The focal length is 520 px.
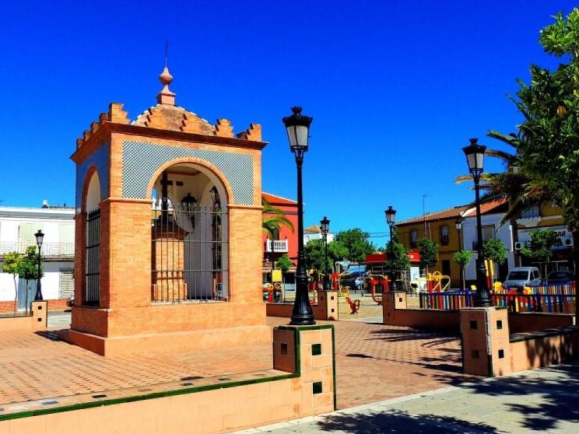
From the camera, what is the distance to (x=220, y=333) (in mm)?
12739

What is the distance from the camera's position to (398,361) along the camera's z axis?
9765mm

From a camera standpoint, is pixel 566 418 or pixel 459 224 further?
pixel 459 224

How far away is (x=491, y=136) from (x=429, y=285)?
1505 centimetres

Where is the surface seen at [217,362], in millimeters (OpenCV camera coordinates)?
(-1371, 2793, 10099)

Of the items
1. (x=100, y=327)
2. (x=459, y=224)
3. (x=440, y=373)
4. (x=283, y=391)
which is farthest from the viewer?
(x=459, y=224)

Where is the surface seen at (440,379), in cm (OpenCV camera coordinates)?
(235, 251, 802)

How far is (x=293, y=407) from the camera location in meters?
6.02

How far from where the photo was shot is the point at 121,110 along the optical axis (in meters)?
12.3

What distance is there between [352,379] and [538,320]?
637cm

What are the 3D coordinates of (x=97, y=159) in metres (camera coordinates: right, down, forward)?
(-4.76, -1.42, 13.25)

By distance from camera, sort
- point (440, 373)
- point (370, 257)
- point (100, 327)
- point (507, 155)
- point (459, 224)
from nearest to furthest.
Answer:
1. point (440, 373)
2. point (100, 327)
3. point (507, 155)
4. point (459, 224)
5. point (370, 257)

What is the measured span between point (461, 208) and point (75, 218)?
38.9 m

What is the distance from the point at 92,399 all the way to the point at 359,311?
20200 mm

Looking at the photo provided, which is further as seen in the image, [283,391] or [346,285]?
[346,285]

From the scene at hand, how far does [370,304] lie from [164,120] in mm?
19825

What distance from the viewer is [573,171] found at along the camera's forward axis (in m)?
3.52

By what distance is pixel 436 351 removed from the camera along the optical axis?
1074 centimetres

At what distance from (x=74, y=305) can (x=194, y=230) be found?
3800 millimetres

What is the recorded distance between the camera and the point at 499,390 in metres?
7.09

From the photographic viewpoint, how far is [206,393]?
543cm

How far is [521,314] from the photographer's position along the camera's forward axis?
498 inches

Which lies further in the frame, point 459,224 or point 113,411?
point 459,224
